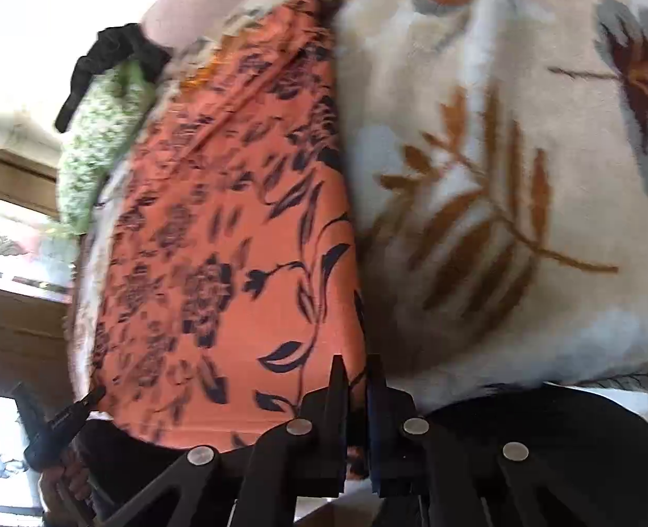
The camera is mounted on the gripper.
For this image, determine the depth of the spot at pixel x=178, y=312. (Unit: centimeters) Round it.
26 cm.
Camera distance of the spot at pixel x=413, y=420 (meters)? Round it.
0.07 m.
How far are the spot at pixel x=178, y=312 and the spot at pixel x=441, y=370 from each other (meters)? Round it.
0.22 m.
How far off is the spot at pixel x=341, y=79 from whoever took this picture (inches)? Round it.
9 in.
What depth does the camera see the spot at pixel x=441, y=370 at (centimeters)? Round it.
13 cm.
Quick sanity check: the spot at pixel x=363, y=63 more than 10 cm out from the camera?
Yep.
